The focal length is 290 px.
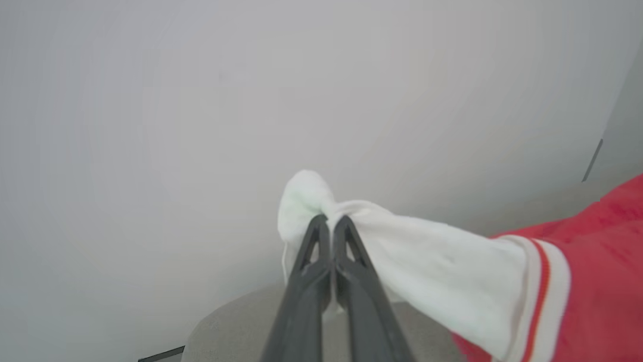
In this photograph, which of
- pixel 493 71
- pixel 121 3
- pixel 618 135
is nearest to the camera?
pixel 121 3

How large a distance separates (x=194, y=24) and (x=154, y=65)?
3.05 inches

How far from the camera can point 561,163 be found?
64.0 centimetres

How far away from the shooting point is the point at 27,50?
347mm

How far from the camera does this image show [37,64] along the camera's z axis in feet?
1.17

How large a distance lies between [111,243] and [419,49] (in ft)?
2.05

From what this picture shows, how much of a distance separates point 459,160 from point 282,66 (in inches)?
15.45

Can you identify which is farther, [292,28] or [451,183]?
[451,183]

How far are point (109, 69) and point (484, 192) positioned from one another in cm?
72.0

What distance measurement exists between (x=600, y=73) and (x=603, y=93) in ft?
0.19

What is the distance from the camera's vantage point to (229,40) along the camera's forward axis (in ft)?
1.27

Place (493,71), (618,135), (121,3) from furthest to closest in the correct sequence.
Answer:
(618,135), (493,71), (121,3)

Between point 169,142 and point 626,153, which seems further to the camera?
point 626,153

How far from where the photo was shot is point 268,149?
48.6 centimetres

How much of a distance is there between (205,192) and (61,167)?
0.21m

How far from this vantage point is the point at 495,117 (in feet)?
1.73

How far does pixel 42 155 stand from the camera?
420 millimetres

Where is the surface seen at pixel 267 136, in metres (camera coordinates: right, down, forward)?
(-0.087, -0.072, 0.471)

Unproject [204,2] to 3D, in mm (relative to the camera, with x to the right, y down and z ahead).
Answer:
(-147, -223, 360)

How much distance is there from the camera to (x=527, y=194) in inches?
26.69

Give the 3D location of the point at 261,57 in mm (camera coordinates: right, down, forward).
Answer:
(-83, -171, 403)

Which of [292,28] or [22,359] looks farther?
[22,359]

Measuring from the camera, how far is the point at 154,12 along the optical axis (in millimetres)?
357
